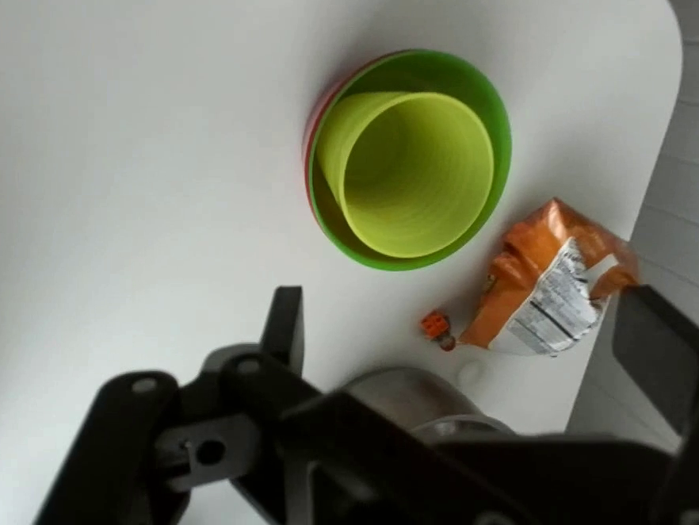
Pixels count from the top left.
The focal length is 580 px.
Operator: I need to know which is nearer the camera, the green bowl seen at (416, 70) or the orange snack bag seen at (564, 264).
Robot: the green bowl
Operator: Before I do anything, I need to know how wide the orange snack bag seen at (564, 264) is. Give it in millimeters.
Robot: around 84 mm
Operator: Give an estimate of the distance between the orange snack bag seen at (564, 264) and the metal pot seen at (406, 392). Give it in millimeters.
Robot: around 142 mm
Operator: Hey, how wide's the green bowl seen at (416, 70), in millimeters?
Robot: around 120 mm
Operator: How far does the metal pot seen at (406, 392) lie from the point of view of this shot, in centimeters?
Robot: around 41.5 cm
